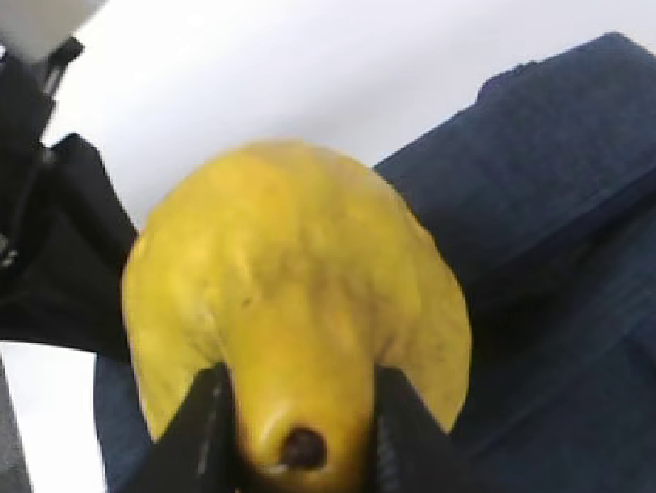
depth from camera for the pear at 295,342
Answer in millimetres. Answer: 105
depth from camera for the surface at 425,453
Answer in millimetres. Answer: 89
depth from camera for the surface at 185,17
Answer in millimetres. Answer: 569
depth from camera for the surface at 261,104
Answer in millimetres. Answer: 509
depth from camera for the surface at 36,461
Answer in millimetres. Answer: 428
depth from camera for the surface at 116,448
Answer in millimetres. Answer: 232
